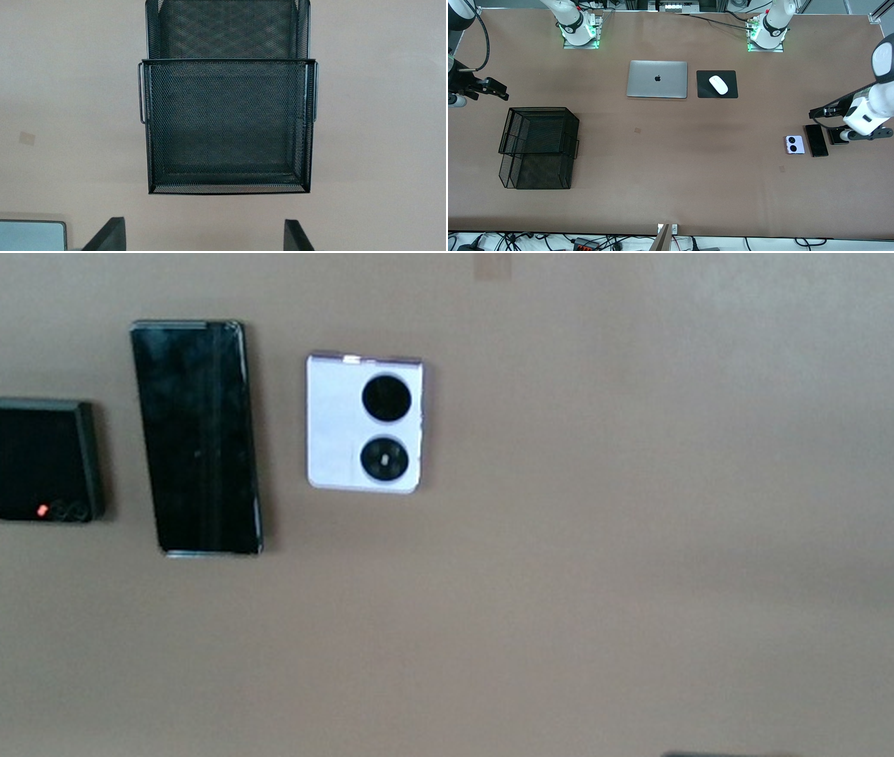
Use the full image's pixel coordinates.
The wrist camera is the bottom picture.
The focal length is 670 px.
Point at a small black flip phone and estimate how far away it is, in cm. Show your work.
Location: (34, 461)
Opposite edges: (35, 401), (35, 520)
Size in the image = 520 - 401 = 119 px
Actual size ~ 8.3 cm
Distance = focal length * actual size / size in the image = 670 * 8.3 / 119 = 46.7 cm
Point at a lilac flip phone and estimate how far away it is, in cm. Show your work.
Location: (365, 421)
Opposite edges: (359, 491), (366, 358)
Size in the image = sqrt((366 - 359)**2 + (491 - 358)**2) = 133 px
Actual size ~ 8.6 cm
Distance = focal length * actual size / size in the image = 670 * 8.6 / 133 = 43.3 cm
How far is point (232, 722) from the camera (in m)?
0.523
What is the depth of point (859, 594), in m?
0.491
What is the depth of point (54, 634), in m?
0.498
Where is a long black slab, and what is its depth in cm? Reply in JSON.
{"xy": [195, 434], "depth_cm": 44.1}
